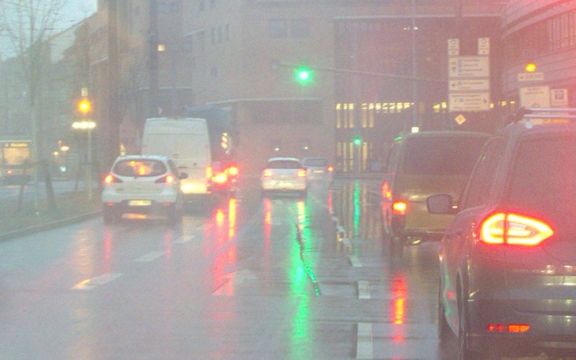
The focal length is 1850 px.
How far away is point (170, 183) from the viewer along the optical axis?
136ft

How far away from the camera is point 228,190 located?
48878 mm

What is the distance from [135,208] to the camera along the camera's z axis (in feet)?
137

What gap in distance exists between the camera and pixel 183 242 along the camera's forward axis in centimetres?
4151

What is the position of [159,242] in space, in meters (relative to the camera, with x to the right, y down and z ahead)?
(-2.88, 1.39, 41.61)

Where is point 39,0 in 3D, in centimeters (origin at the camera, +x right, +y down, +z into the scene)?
(-598, -428, 4442)

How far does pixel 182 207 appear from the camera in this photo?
41462 mm

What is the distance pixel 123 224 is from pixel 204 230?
769 centimetres

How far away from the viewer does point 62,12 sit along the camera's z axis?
4402 centimetres

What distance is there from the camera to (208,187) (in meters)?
48.9

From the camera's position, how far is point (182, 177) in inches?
1646

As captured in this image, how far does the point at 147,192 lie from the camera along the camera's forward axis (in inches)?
1634

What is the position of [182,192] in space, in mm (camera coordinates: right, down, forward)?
(-2358, 278, 41550)
